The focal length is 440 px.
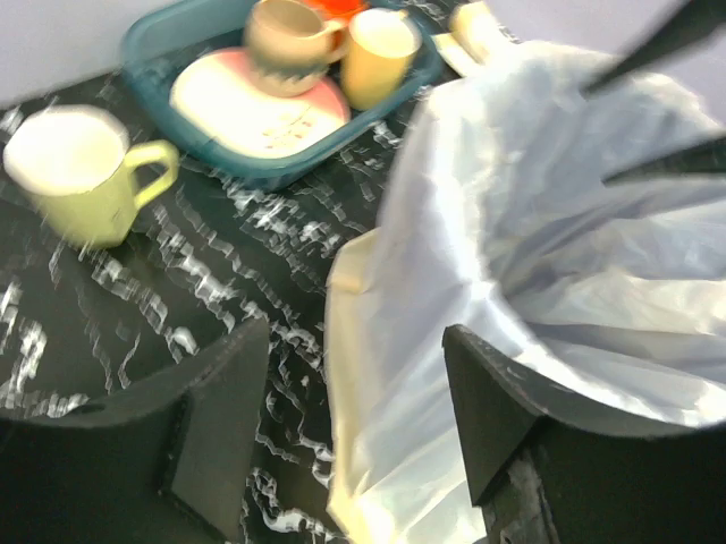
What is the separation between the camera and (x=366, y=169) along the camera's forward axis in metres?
0.572

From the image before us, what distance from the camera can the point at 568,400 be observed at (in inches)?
3.32

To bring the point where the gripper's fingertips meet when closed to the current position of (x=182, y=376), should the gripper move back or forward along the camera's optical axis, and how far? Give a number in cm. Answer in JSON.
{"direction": "back", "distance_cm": 5.5}

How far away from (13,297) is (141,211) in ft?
0.459

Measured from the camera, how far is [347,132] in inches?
18.99

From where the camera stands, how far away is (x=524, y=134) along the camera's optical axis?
0.318 metres

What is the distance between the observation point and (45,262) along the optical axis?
0.421 m

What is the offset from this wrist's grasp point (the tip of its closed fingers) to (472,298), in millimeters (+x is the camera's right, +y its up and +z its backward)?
(50, 9, -49)

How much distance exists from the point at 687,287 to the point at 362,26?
1.482ft

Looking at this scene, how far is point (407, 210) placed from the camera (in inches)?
9.44

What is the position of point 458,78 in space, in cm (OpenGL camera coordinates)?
(15.0, 31.5, -70.1)

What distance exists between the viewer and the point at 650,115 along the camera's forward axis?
306 mm

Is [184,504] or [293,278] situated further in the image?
[293,278]

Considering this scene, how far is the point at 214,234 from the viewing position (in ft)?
1.573

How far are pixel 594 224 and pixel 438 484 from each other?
25.3 centimetres

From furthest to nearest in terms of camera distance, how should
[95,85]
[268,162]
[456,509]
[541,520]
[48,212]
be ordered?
[95,85] → [268,162] → [48,212] → [456,509] → [541,520]

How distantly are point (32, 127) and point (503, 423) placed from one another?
0.431 meters

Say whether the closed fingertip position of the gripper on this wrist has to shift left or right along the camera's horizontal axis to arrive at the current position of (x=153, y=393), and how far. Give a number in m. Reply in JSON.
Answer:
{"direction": "left", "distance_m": 0.038}

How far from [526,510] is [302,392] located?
0.371 m

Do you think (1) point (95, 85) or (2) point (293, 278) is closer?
(2) point (293, 278)

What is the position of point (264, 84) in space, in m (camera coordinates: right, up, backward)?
(-0.123, 0.237, -0.543)

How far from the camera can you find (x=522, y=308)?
1.318 ft

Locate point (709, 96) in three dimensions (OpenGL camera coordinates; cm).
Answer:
(54.5, 28.4, -69.2)

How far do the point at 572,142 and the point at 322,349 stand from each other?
0.293 m

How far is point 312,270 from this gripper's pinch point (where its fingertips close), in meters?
0.346

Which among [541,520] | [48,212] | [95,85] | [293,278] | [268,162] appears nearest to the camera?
[541,520]

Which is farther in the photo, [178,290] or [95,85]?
[95,85]
